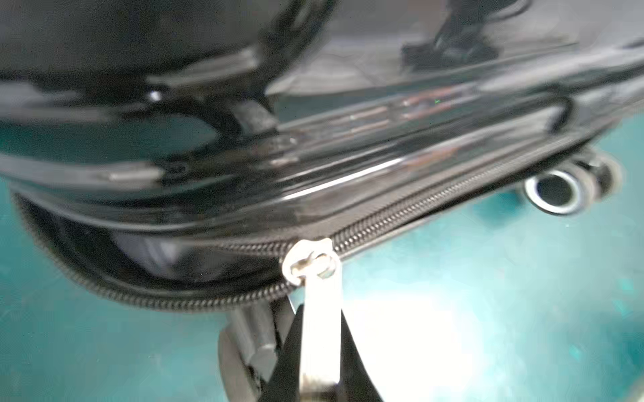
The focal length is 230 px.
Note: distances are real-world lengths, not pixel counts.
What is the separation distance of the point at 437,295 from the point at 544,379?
0.389ft

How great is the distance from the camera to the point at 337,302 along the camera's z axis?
0.079 m

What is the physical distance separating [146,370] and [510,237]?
1.174 ft

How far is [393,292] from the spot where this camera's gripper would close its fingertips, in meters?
0.140

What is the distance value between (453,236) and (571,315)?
0.140 m

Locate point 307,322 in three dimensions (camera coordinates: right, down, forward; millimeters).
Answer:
(-4, 39, 75)

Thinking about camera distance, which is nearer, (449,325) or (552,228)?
(449,325)

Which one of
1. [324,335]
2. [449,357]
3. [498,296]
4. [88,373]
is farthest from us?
[498,296]

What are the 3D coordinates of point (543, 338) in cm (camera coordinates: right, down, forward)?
(21.9, 13.0, 22.0)

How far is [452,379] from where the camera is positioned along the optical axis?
0.646ft

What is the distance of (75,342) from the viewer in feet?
0.559

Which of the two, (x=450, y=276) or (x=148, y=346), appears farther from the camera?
(x=450, y=276)

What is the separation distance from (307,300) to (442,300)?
0.632ft

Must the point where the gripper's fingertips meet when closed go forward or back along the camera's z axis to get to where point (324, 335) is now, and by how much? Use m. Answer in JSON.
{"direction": "back", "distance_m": 0.022}

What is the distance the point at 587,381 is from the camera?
213mm

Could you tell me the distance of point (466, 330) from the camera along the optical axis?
0.211 metres

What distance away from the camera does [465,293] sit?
221 millimetres

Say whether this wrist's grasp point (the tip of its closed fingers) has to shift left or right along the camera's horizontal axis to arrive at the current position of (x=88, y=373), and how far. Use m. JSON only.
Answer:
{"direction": "left", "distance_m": 0.171}

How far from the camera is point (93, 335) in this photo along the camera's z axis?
17.3cm

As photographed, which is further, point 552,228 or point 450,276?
point 552,228

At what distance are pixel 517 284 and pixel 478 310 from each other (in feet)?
0.180

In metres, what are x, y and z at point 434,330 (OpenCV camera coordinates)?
(0.106, 0.115, 0.207)

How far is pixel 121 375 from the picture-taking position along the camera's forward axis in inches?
6.62

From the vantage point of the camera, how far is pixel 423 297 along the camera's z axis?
0.702ft

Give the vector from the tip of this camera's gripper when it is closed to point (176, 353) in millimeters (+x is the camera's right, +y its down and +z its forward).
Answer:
(-113, 65, 82)

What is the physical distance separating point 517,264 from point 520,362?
0.086 m

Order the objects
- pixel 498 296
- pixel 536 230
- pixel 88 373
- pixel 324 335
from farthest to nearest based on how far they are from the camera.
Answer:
pixel 536 230, pixel 498 296, pixel 88 373, pixel 324 335
